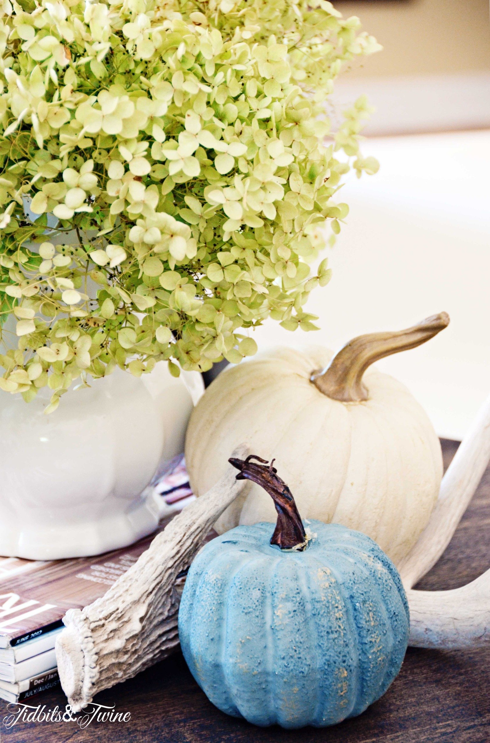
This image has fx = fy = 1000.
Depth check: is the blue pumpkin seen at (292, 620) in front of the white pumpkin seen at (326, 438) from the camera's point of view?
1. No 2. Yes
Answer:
2
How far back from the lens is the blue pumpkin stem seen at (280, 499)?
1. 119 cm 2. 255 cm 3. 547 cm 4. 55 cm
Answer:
4
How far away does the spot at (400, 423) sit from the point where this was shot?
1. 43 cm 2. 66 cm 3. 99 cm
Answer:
2
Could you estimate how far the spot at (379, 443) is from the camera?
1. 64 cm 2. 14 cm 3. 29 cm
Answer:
1
